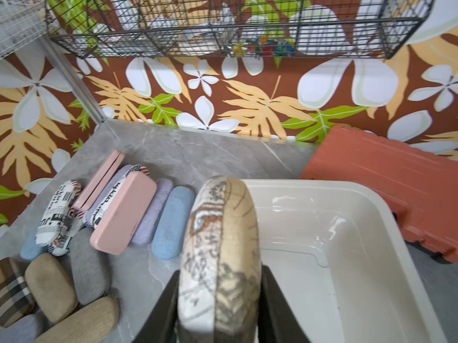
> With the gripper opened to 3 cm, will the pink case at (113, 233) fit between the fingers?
No
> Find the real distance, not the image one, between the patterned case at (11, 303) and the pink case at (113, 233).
23.7 cm
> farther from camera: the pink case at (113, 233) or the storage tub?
The pink case
